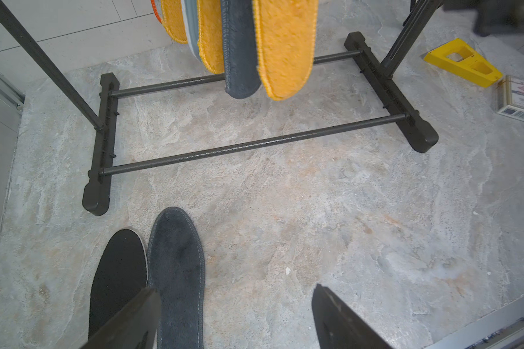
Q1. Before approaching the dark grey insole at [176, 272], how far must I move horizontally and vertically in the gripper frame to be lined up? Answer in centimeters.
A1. left by 8.3 centimeters / down by 13.8 centimeters

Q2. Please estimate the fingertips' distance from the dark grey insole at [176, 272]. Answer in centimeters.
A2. roughly 20.5 centimeters

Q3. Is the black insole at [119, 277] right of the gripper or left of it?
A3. left

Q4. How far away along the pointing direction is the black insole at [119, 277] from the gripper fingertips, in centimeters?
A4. roughly 12.3 centimeters

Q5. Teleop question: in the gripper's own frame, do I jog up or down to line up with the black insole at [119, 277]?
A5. down

